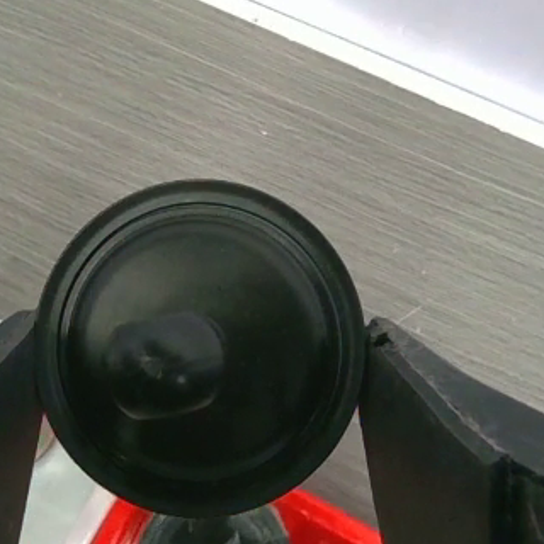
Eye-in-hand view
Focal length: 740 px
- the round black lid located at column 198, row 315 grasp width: 6 centimeters
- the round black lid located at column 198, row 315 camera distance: 12 centimeters
